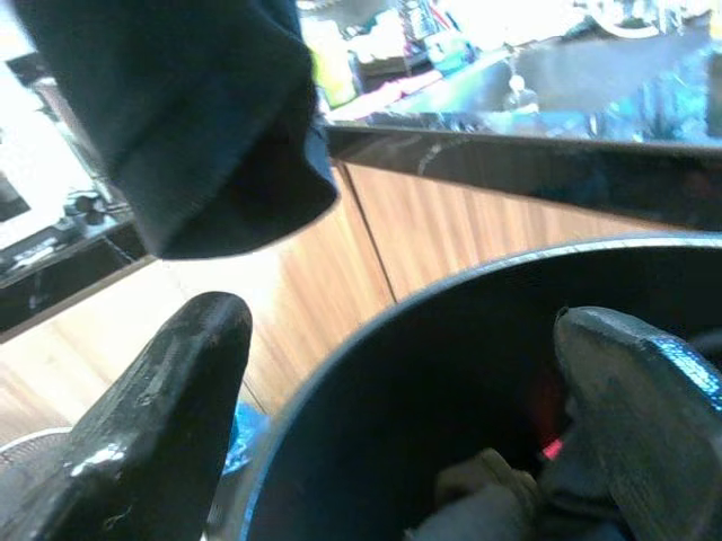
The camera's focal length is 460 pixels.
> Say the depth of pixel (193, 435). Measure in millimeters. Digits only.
69
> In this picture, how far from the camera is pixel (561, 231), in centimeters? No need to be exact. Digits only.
66
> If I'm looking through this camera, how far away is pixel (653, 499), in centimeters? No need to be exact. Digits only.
7
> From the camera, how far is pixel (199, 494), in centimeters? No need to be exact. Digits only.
7
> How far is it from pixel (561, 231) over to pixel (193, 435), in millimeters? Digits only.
674
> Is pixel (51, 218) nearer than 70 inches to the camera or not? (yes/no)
Yes
